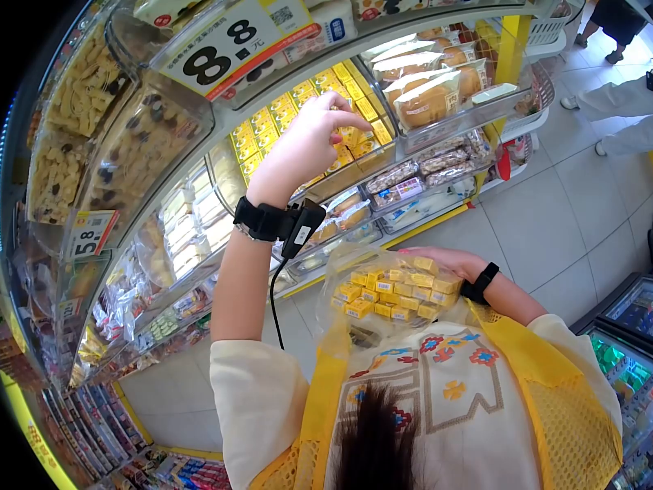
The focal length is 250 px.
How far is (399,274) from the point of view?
0.356 metres

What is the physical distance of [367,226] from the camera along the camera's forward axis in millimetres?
747

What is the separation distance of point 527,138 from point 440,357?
950 millimetres

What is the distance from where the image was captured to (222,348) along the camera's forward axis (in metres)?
0.260

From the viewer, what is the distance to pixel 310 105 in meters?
0.262

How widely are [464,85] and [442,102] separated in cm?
11.9

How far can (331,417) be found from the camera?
204 mm

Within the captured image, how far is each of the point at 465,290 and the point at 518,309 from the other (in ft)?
0.384

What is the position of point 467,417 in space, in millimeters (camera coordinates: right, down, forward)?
(116, 150, 153)

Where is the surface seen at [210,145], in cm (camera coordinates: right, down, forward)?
(-10.9, -9.0, 20.1)

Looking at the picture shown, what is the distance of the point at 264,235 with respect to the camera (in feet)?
0.837

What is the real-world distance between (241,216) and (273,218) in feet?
0.111

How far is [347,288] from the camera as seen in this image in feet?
1.197

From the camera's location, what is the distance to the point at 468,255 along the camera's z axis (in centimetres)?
36.6

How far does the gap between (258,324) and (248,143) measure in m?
0.287

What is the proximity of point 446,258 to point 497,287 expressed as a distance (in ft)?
0.325

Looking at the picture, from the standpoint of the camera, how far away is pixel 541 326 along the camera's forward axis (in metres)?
0.248

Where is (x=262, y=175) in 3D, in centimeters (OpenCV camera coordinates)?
(-6.5, -7.0, 24.1)
